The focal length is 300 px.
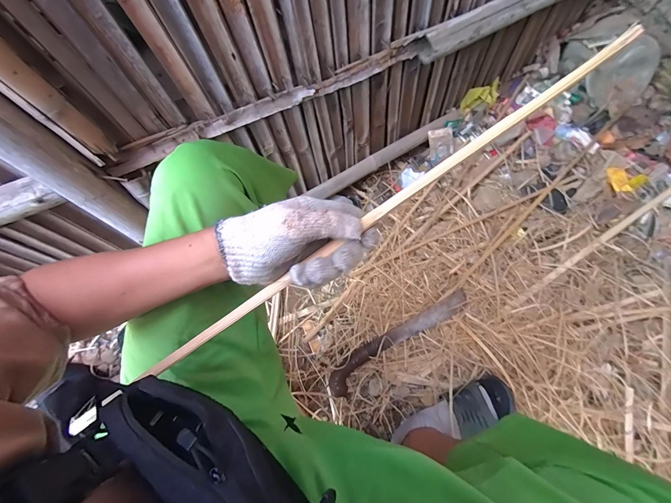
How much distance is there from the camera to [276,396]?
1.611 feet

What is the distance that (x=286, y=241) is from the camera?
0.280m

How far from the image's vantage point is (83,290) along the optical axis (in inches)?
12.63

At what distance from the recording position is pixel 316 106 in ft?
2.206

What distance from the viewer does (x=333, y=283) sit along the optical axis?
2.813 feet

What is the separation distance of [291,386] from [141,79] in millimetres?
698

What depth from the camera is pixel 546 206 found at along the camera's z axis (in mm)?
817

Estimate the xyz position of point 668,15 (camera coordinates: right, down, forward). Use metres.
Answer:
(0.955, -0.678, 0.867)

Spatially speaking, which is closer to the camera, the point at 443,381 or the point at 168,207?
the point at 168,207

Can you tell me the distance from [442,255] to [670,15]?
3.138ft

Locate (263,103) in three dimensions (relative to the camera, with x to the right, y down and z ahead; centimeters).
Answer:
(-14.2, -29.0, 59.3)

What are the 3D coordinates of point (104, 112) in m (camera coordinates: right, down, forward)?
(-0.379, -0.229, 0.497)

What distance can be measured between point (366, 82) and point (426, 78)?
0.671 ft

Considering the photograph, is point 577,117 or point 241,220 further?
point 577,117

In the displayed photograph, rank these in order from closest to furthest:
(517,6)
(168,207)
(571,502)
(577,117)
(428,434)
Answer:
1. (571,502)
2. (168,207)
3. (428,434)
4. (517,6)
5. (577,117)

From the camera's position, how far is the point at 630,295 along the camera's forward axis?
2.432 feet

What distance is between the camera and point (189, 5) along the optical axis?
17.33 inches

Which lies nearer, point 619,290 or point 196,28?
point 196,28

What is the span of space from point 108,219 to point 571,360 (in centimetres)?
101.5

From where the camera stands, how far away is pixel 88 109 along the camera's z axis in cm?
48.2

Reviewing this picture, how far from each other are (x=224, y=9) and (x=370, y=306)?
667 mm

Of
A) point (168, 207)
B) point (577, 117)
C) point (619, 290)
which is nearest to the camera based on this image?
point (168, 207)

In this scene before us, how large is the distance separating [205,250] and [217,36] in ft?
1.285
